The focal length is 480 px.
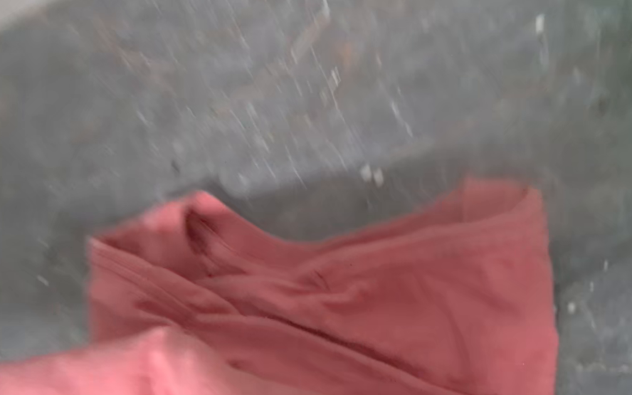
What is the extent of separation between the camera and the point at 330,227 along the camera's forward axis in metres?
0.254

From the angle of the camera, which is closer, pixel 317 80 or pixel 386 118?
pixel 386 118

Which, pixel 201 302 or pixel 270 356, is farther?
pixel 201 302

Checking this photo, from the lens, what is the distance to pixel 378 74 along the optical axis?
0.268 metres

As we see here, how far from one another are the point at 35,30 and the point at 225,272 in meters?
0.286

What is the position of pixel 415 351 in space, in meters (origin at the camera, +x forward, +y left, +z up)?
(0.204, -0.044, -0.064)

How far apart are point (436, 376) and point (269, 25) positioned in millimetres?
222

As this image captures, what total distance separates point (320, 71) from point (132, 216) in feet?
0.482

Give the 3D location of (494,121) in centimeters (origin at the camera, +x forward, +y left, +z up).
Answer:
(23.1, -8.8, 3.5)

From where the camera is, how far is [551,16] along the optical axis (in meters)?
0.233

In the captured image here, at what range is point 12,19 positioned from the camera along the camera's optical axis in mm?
439

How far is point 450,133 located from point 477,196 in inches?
1.47

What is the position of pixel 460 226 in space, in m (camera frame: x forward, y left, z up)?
(0.209, -0.065, -0.013)

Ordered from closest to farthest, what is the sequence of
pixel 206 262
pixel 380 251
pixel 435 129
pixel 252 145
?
pixel 380 251 < pixel 435 129 < pixel 206 262 < pixel 252 145

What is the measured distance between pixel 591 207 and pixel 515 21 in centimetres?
9.8

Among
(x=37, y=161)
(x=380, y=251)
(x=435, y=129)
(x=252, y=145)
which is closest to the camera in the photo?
(x=380, y=251)

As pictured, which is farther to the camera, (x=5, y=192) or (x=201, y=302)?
(x=5, y=192)

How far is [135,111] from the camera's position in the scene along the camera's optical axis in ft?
1.127

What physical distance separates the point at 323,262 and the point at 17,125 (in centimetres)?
29.3

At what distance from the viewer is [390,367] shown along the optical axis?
0.673ft

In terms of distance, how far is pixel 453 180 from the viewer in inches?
9.13

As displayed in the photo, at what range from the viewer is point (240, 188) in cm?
28.6

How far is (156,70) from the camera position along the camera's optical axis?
0.346 m
